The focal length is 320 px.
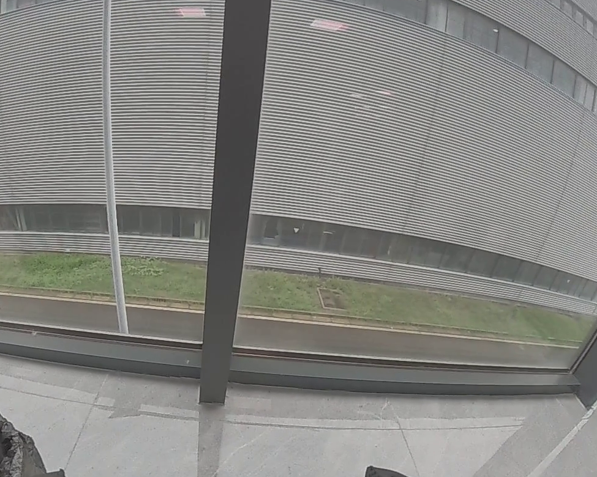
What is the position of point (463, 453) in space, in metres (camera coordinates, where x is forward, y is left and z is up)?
(0.698, -0.470, -0.518)

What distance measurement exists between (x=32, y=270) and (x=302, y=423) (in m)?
0.82

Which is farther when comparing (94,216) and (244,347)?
(244,347)

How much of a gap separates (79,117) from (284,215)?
1.626 feet

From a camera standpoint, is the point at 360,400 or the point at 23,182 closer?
the point at 23,182

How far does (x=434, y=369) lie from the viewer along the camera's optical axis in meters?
0.94

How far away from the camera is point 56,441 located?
453 millimetres

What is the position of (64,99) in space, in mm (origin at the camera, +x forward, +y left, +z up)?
(551, 465, 327)

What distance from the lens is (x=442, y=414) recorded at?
818 mm

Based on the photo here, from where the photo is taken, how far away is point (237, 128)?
492 millimetres

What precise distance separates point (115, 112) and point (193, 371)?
0.64m

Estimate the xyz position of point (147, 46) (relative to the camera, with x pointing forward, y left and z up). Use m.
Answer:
(0.560, 0.269, 0.399)

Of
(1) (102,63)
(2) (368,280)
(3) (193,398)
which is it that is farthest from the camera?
(2) (368,280)

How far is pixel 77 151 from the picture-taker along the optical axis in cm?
59.4

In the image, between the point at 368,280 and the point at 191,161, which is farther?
the point at 368,280

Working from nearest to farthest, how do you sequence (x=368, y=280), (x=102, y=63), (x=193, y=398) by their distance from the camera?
(x=102, y=63) → (x=193, y=398) → (x=368, y=280)

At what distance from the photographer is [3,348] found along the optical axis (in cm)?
61.5

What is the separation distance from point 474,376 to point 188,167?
103.7 centimetres

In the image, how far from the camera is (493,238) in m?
0.86

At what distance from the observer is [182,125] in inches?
24.63

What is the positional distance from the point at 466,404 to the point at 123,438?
98.0cm

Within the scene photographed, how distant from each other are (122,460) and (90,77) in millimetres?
810

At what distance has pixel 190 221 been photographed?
698 millimetres
